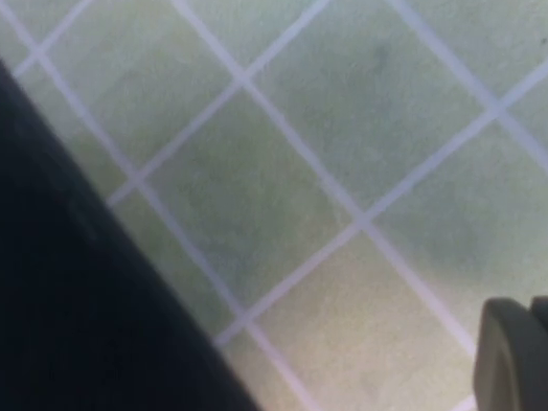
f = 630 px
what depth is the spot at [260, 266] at It's about 6.7 inches away.
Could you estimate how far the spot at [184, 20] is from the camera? It's about 7.2 inches away.
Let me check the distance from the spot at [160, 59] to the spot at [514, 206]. 4.1 inches or so.
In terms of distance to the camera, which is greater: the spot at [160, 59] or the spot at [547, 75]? The spot at [160, 59] is more distant.
